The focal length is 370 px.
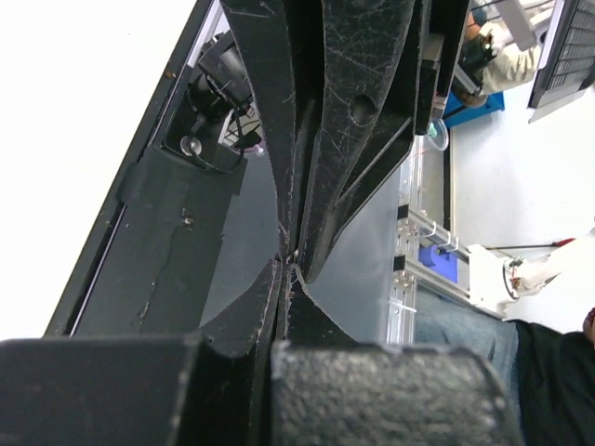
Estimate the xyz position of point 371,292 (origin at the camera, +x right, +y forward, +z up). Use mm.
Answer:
(143, 689, -123)

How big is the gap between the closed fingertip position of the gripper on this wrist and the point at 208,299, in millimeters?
356

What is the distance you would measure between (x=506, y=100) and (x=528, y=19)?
208.3 cm

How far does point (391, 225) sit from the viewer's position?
0.772 meters

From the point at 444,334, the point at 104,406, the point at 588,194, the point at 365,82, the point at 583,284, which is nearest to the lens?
the point at 104,406

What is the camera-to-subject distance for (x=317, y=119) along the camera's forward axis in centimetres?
13.0

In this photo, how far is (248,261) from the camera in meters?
0.532

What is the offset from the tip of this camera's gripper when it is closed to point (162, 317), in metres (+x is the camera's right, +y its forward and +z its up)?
(-0.155, 0.286, -0.091)

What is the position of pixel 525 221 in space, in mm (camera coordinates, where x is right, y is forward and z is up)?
(1309, 2060, 32)

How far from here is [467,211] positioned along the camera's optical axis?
2364mm

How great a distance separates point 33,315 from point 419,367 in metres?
0.431

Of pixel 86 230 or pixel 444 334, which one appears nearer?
pixel 86 230

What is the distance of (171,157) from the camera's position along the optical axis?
19.17 inches

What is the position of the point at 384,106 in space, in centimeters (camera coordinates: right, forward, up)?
(3.4, 14.1, 4.7)

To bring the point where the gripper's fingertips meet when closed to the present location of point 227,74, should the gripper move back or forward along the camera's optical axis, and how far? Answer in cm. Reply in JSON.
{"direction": "forward", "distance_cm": 27.4}

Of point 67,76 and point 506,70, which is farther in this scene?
point 506,70

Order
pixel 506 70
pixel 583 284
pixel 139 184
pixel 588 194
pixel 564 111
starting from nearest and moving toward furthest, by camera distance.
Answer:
pixel 139 184
pixel 506 70
pixel 583 284
pixel 588 194
pixel 564 111

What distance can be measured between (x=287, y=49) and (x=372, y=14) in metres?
0.027

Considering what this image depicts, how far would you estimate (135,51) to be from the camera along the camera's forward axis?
1.595 ft

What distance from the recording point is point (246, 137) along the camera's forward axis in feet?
1.872

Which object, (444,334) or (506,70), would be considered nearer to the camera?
(444,334)

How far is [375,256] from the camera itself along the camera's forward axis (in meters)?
0.718

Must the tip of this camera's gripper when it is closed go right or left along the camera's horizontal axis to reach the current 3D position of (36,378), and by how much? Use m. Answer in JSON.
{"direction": "left", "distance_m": 0.018}

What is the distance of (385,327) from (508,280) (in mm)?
373

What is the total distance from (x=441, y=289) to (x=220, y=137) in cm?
59.1

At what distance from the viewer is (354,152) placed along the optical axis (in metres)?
0.118

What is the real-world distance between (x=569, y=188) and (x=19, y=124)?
7.746ft
